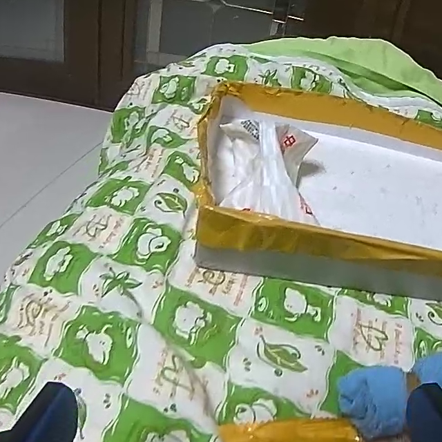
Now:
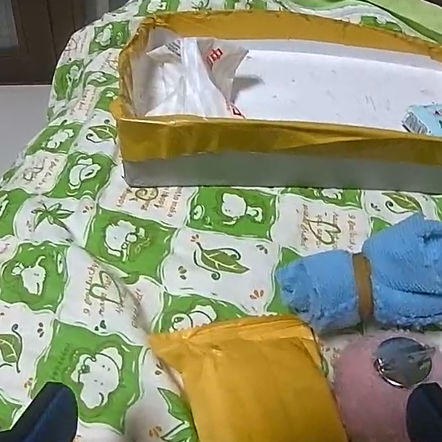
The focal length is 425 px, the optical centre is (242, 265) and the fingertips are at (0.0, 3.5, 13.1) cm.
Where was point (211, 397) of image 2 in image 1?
out of view
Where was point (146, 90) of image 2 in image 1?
[214, 162]
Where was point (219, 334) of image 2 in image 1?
[280, 430]
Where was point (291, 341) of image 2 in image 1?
out of view
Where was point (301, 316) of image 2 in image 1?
[353, 420]
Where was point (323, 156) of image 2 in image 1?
[381, 265]
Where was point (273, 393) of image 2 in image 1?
out of view
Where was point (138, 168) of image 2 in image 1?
[210, 252]
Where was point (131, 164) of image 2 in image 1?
[205, 247]
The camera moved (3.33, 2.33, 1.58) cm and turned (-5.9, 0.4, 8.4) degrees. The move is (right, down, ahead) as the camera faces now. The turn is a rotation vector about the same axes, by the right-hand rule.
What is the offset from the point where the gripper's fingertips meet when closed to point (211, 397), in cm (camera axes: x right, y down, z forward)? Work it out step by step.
Match in image 1: out of view, so can't triangulate
Estimated depth ≈ 13.7 cm
Right of the camera = (x − centre x) × depth ÷ focal length = (211 − 242) × 13.7 ÷ 425 = -1.0 cm
Down from the camera = (y − centre y) × depth ÷ focal length = (397 − 265) × 13.7 ÷ 425 = 4.3 cm
Offset = (right, down, depth) − fingertips = (-1.0, 4.3, 13.7) − (0.0, 3.5, 13.1) = (-1.0, 0.8, 0.6) cm
Between the fingers? maybe
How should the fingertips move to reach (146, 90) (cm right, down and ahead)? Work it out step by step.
Match in image 1: (214, 162)
Lens distortion: too large to triangulate
Estimated depth ≈ 27.9 cm
Right of the camera ≈ -6.9 cm
Down from the camera ≈ -12.4 cm
Offset = (right, down, depth) − fingertips = (-6.9, -12.4, 27.9) − (0.0, 3.5, 13.1) = (-6.9, -15.9, 14.8) cm
Between the fingers? no
